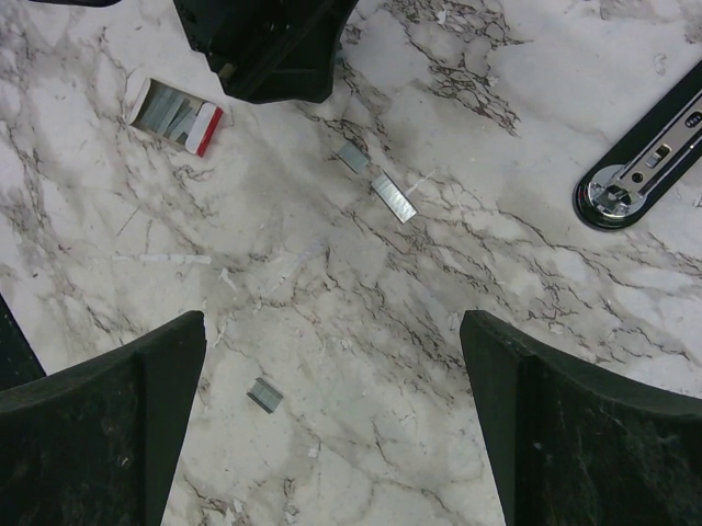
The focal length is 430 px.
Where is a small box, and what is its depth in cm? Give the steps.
Location: (173, 115)
Edges: (165, 140), (185, 93)
Size in the image = √((185 − 165)² + (140 − 93)²) = 51 px
Actual size ≈ 3.9 cm
Distance from the camera = focal length × actual size ÷ size in the image = 430 × 3.9 ÷ 51 = 32.9 cm
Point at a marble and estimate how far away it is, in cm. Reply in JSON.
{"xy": [486, 103], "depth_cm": 26.1}
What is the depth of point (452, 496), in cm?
24.9
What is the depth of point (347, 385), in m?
0.272
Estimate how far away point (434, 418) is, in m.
0.256
